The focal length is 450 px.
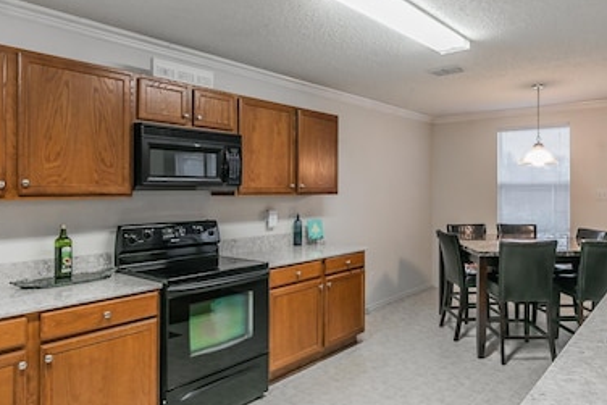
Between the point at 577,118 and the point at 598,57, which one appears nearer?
the point at 598,57

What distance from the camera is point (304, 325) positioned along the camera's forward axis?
11.3ft

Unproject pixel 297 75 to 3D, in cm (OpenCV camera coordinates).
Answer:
(-3, -115, 402)

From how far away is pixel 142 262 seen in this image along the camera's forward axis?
3.04 meters

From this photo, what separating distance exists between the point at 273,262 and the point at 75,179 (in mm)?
1374

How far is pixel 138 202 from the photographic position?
3.17m

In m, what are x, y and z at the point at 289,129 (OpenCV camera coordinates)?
(-0.09, -0.61, 3.74)

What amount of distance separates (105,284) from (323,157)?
2118 millimetres

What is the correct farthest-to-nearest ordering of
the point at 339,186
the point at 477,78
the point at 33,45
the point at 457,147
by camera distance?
the point at 457,147 → the point at 339,186 → the point at 477,78 → the point at 33,45

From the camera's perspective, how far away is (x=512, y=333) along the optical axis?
4.19 meters

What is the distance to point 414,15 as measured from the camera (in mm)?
2484

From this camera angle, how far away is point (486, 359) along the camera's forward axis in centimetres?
358

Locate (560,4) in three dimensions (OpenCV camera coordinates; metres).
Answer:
(1.44, -1.11, 2.34)

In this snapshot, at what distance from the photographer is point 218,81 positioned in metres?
3.63

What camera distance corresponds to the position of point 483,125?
566 centimetres

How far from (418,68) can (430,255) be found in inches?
128

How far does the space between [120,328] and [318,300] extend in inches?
61.8

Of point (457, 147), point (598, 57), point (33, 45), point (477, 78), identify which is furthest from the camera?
point (457, 147)

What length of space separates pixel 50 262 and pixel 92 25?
146cm

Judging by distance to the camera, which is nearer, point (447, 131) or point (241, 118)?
point (241, 118)

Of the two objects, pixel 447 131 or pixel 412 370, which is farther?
pixel 447 131

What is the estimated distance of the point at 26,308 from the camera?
2149 mm

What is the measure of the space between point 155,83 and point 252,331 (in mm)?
1706
